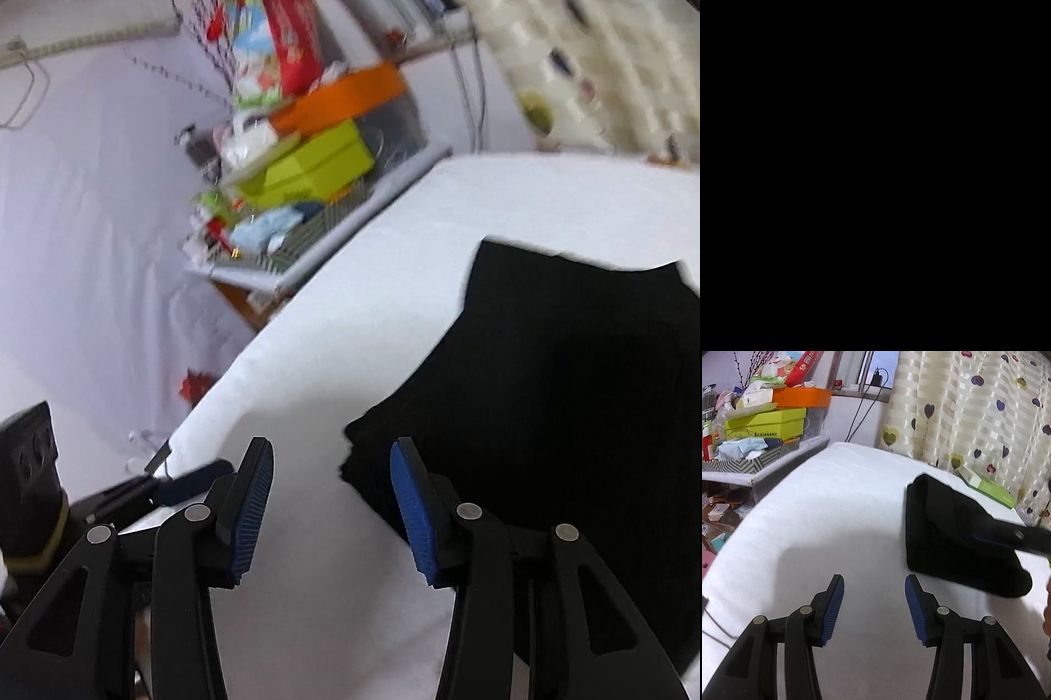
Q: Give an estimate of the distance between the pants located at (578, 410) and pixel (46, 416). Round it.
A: Roughly 31cm.
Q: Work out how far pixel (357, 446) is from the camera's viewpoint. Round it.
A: Roughly 20cm.
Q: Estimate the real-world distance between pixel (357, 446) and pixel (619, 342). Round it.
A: Roughly 17cm.
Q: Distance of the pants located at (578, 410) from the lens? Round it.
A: Roughly 14cm.
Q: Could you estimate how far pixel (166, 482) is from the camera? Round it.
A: Roughly 19cm.
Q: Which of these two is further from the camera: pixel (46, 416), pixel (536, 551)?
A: Pixel (46, 416).
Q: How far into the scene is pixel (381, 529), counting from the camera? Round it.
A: Roughly 16cm.
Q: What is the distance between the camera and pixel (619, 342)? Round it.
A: Roughly 15cm.
